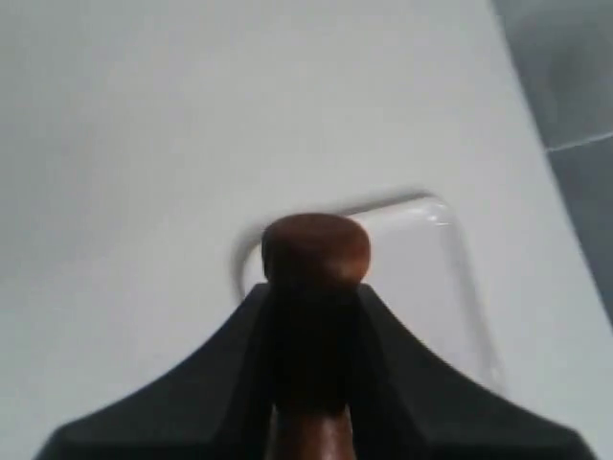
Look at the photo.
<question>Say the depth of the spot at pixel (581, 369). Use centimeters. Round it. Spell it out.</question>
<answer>Forty-four centimetres.</answer>
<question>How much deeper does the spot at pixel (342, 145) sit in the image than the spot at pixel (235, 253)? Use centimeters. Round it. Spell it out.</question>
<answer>Five centimetres.</answer>
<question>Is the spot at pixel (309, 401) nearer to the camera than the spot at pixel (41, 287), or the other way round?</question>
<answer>The spot at pixel (309, 401).</answer>
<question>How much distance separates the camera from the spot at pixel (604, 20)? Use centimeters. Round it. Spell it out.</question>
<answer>Forty-six centimetres.</answer>
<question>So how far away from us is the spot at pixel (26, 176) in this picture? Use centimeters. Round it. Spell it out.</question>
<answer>Twenty-seven centimetres.</answer>
